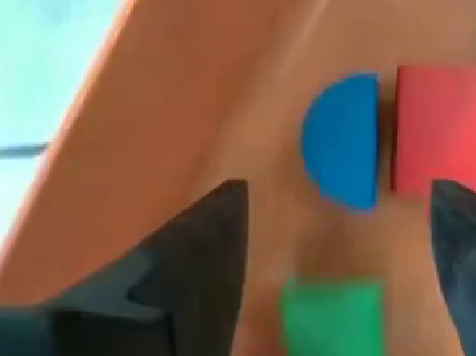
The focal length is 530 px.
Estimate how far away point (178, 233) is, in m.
0.078
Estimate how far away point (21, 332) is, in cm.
3.5
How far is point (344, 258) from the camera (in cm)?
15.5
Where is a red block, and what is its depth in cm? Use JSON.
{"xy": [449, 94], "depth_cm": 13.3}
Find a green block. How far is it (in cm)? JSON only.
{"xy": [331, 309], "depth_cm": 13.5}
